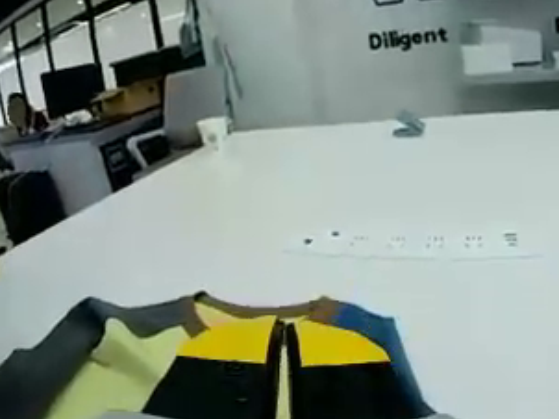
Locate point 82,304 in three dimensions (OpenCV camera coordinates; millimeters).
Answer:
(-194, 102, 350)

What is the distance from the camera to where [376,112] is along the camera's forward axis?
2582 millimetres

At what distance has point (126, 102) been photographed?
7.092 feet

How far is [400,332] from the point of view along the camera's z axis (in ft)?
0.959

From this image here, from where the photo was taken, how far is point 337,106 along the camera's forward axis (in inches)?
105.41

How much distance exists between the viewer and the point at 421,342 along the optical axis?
277 mm

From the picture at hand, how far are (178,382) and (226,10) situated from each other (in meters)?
2.735

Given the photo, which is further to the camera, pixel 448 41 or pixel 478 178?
pixel 448 41

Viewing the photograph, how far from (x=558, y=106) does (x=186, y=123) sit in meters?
2.310

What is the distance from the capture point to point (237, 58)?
2520mm

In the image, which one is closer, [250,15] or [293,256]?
[293,256]

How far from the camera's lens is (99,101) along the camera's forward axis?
2153 mm

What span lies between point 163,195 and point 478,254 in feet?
1.806

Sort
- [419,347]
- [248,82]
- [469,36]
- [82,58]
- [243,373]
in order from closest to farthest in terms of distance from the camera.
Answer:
[243,373], [419,347], [469,36], [248,82], [82,58]

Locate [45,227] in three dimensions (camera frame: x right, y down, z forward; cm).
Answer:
(-158.1, 17.9, 233.0)

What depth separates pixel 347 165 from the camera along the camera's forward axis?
69.1 centimetres

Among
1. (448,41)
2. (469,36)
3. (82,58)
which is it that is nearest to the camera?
(469,36)

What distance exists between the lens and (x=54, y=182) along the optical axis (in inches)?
92.42

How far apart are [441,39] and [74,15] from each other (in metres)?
4.201

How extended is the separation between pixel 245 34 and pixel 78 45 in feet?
9.466

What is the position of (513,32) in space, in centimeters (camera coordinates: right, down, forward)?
(131.2, -91.4, 171.7)

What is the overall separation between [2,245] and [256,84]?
8.168ft

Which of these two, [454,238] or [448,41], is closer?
[454,238]
